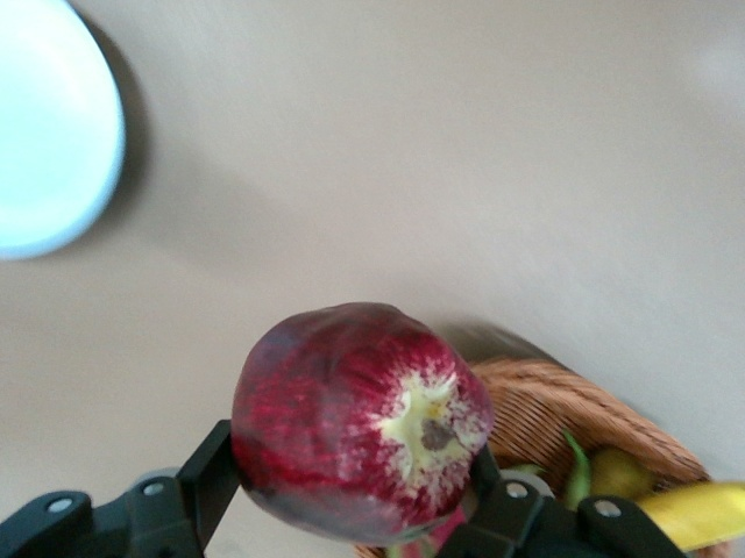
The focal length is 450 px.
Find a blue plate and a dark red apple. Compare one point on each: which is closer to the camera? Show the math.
Blue plate: pixel (61, 104), depth ≈ 32.3 cm
Dark red apple: pixel (361, 424), depth ≈ 11.4 cm
Compare the depths: 11.4 < 32.3
Closer: dark red apple
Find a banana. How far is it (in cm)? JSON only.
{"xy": [702, 514], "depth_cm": 34.2}
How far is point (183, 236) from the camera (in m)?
0.359
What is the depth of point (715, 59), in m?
0.344
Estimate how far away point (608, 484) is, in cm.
37.4
